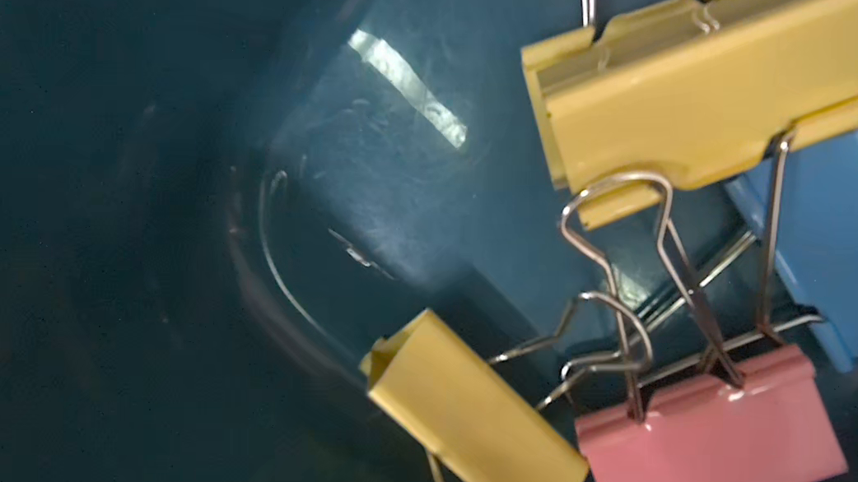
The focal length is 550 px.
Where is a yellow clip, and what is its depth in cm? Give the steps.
Location: (436, 386)
Opposite edges: (447, 465), (515, 393)
Span in the image = sqrt((515 - 447)**2 + (465 - 393)**2) = 99 px
Physical span ~ 1.8 cm
Distance from the camera = focal length * physical span / span in the image = 550 * 1.8 / 99 = 10.0 cm
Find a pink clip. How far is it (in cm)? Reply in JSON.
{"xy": [728, 448], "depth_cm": 11.6}
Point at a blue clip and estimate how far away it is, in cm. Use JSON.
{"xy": [854, 263], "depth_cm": 10.8}
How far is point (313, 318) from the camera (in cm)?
12.8
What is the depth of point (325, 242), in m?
0.12
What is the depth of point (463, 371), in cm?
10.7
